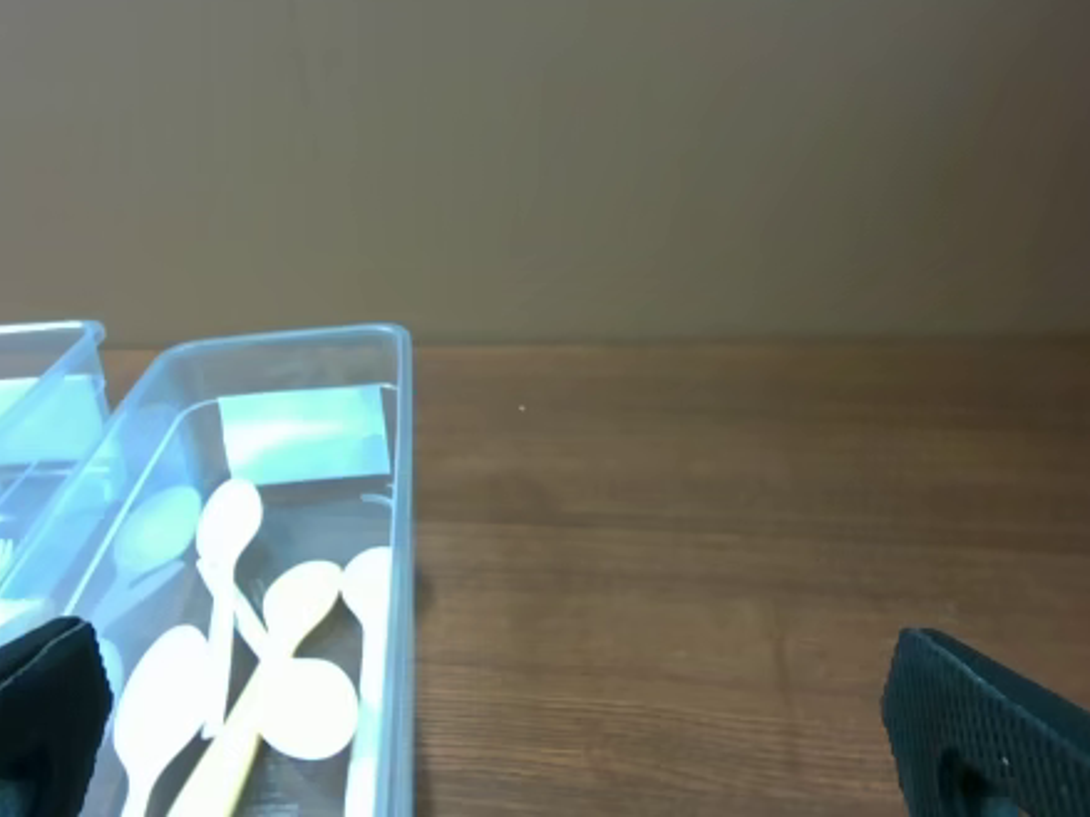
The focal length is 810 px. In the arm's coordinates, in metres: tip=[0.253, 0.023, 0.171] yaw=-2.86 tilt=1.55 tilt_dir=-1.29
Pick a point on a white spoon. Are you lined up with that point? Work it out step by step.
White spoon: at (366, 582)
Spot straight below the gripper: below the picture
Gap right in the picture: about -0.071 m
Gap up in the picture: about 0.225 m
Picture right, in the arm's axes = (cos(yaw), sin(yaw)) = (cos(-2.86), sin(-2.86)) = (-0.961, -0.278)
Picture up, in the arm's axes = (-sin(yaw), cos(yaw)) = (0.278, -0.961)
Move = gap right * picture right + gap up * picture up = -0.071 * (-0.961, -0.278) + 0.225 * (0.278, -0.961) = (0.131, -0.196) m
New position = tip + move = (0.253, 0.023) + (0.131, -0.196) = (0.384, -0.173) m
Distance to move = sqrt(0.131^2 + (-0.196)^2) = 0.236 m
Lined up (within 0.02 m)? 0.236 >= 0.02, so no
